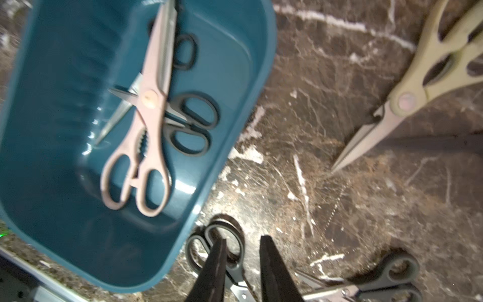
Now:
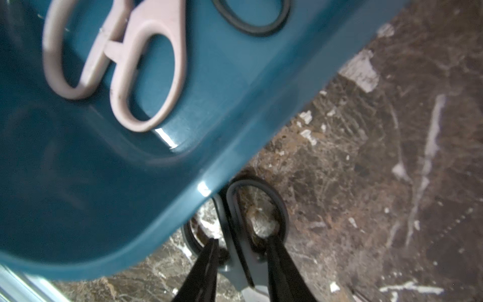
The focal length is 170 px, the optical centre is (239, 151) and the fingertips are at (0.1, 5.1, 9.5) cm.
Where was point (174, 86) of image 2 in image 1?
[166, 190]
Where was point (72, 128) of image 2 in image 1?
[120, 225]
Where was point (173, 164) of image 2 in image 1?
[175, 225]
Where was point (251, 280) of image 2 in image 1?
[233, 280]
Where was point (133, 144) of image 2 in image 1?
[152, 223]
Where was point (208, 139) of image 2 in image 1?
[188, 207]
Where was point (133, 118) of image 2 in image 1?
[150, 209]
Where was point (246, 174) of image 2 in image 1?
[214, 220]
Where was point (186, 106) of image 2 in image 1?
[174, 195]
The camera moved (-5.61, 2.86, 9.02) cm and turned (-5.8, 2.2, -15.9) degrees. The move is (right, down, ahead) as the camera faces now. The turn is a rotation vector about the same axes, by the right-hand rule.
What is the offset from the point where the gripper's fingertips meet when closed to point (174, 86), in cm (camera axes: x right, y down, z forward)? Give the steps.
Same point in image 1: (166, 190)
Lens distortion: small, but non-square pixels can throw off triangulation
Depth ≈ 8.8 cm
Right of the camera ≈ -3.4 cm
Down from the camera ≈ -3.1 cm
Offset = (right, down, depth) − fingertips = (-3.4, -3.1, 8.8) − (0.1, 5.1, 9.5) = (-3.5, -8.2, -0.7) cm
Between the fingers? no
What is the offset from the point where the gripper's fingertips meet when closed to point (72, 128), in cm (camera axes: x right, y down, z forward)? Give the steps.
Same point in image 1: (120, 225)
Lens distortion: small, but non-square pixels can throw off triangulation
Depth ≈ 9.4 cm
Right of the camera = (x − centre x) × depth / focal length = (72 − 239) × 9.4 / 170 = -9.2 cm
Down from the camera = (y − centre y) × depth / focal length = (128 − 151) × 9.4 / 170 = -1.3 cm
Offset = (right, down, depth) − fingertips = (-9.2, -1.3, 9.4) − (0.1, 5.1, 9.5) = (-9.3, -6.4, -0.1) cm
Between the fingers? no
